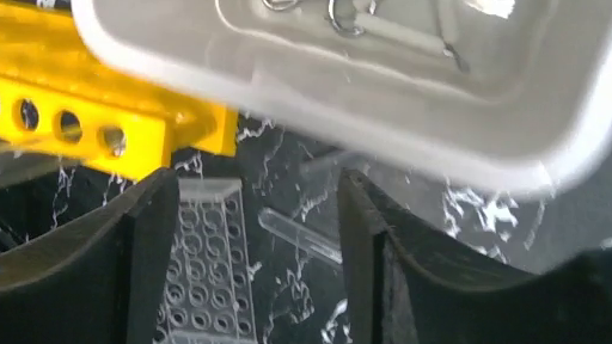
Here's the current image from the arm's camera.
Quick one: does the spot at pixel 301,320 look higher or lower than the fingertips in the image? lower
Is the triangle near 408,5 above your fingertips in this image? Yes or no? yes
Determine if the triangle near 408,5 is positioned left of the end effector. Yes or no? no
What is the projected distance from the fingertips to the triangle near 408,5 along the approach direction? 0.169 m
